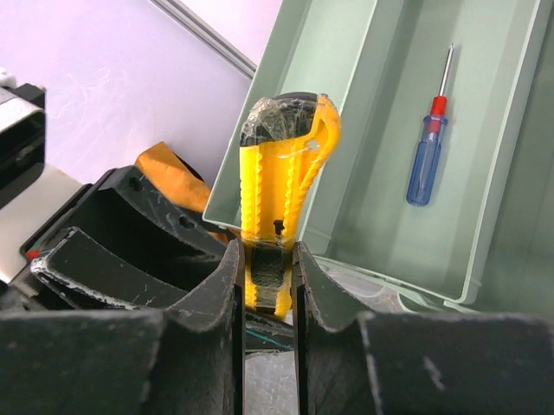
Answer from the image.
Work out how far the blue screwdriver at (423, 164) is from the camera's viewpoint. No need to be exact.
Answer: 34 centimeters
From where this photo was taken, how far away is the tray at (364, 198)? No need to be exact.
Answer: 40 centimeters
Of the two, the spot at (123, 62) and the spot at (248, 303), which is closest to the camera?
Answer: The spot at (248, 303)
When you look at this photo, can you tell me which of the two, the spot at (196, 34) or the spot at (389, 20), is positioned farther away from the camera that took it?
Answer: The spot at (196, 34)
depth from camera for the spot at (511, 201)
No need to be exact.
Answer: 31 centimeters
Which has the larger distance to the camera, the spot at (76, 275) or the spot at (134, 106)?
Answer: The spot at (134, 106)
